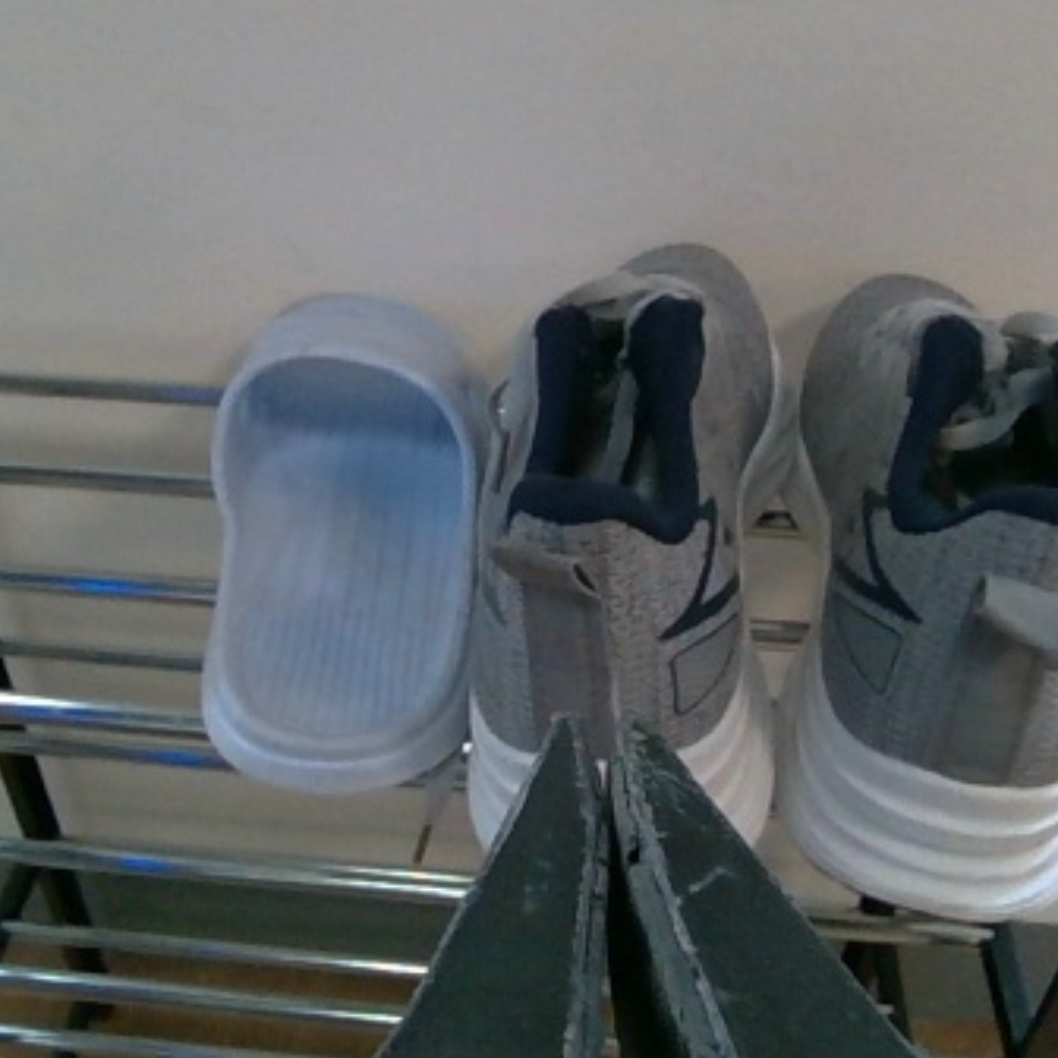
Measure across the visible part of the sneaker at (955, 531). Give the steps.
Actual size ≈ 15.9 cm
Endpoints: (910, 905), (982, 320)
Apparent size = √((982 - 910)² + (905 - 320)²) = 589 px
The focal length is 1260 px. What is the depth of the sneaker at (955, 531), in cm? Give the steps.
Depth = focal length · actual size / apparent size = 1260 · 15.9 / 589 = 34.0 cm
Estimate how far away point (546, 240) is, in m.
0.475
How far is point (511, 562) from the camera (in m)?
0.265
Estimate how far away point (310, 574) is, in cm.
41.1
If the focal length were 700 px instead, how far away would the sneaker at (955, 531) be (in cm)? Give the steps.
Depth = focal length · actual size / apparent size = 700 · 15.9 / 589 = 18.9 cm
